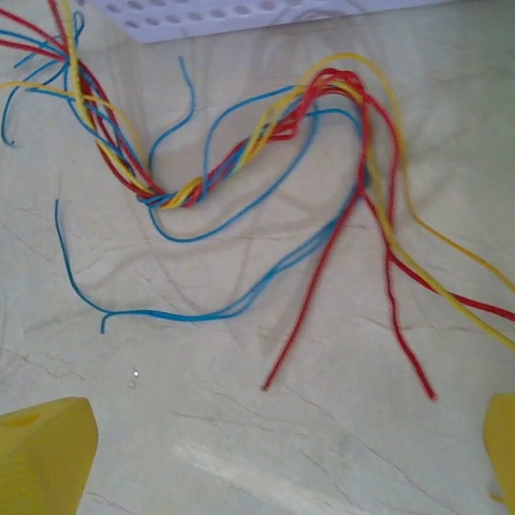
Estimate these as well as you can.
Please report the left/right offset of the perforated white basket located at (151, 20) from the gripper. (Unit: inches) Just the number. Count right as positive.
-3.1
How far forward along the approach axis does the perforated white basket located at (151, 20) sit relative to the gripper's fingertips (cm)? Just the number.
21.4
